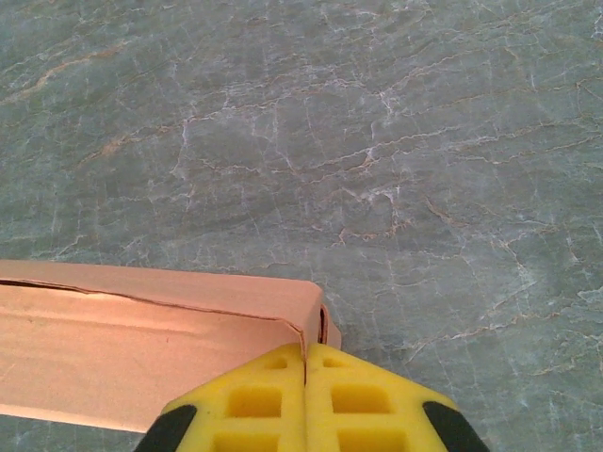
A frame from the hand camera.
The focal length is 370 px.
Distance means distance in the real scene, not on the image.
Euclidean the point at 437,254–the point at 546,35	17.0 cm
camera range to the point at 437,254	21.0 cm
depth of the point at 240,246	23.4 cm
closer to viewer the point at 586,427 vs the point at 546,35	the point at 586,427
